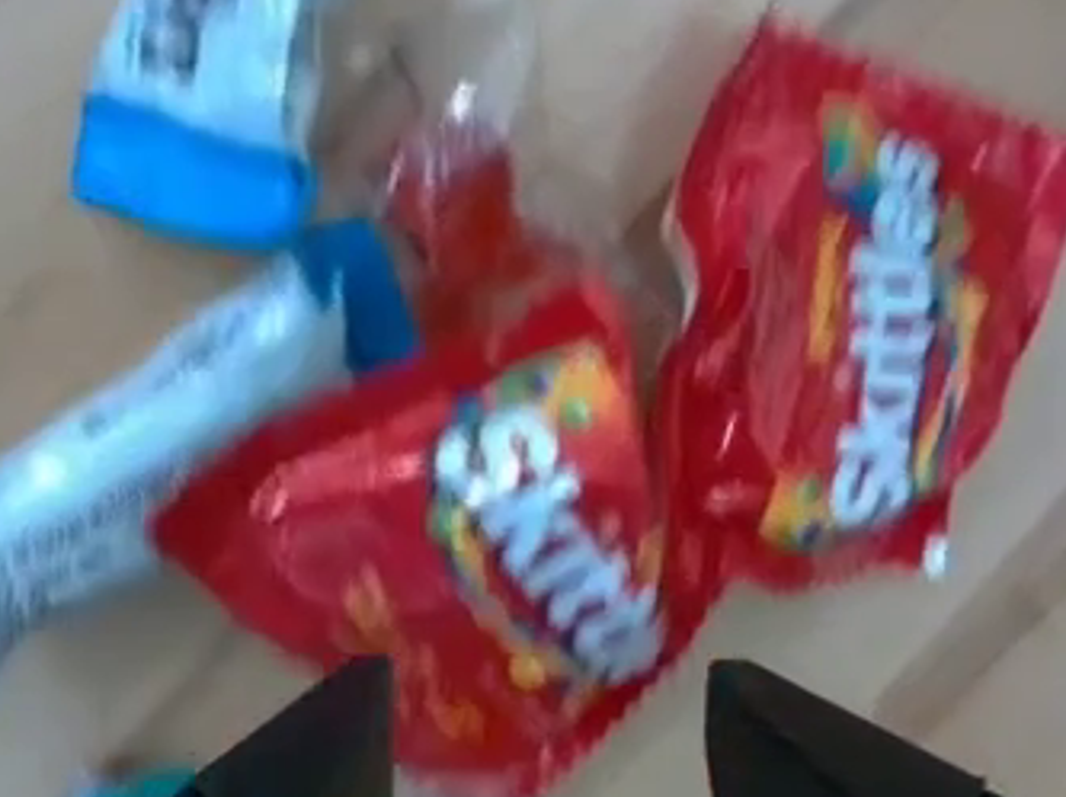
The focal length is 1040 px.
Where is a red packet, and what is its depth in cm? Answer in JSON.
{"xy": [875, 203], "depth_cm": 14.7}
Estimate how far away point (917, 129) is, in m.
0.150
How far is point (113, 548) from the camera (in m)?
0.132
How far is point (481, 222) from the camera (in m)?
0.142
